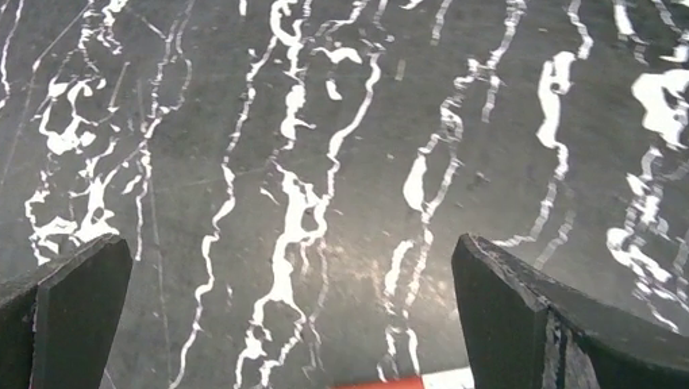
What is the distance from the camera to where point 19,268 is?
282 millimetres

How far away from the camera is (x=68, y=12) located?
31.2 centimetres

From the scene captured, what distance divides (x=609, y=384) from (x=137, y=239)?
0.249 meters

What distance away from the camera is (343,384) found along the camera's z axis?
0.881 feet

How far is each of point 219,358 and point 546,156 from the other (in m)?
0.185

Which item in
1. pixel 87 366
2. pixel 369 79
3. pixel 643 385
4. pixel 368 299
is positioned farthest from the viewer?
pixel 369 79

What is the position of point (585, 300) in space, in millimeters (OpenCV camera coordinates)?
(40, 18, 99)

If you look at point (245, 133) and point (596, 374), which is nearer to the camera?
point (596, 374)

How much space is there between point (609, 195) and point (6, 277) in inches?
11.69

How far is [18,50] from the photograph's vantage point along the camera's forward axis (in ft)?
1.008

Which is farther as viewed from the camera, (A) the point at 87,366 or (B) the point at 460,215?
(B) the point at 460,215

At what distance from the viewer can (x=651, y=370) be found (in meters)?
0.065

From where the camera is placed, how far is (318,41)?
12.05 inches

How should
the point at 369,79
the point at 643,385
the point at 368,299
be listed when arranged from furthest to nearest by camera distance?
the point at 369,79
the point at 368,299
the point at 643,385

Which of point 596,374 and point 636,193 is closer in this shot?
point 596,374

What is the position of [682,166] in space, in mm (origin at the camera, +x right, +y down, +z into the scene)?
(163, -14, 289)

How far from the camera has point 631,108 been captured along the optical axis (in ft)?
0.971

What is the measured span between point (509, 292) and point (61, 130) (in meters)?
0.264

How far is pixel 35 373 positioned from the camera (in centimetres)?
9.5

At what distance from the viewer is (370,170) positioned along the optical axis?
0.290m

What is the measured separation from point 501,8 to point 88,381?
0.270 m

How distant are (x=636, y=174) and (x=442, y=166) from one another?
0.094m

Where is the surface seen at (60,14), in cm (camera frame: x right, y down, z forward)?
(-15.7, -9.9, 31.2)
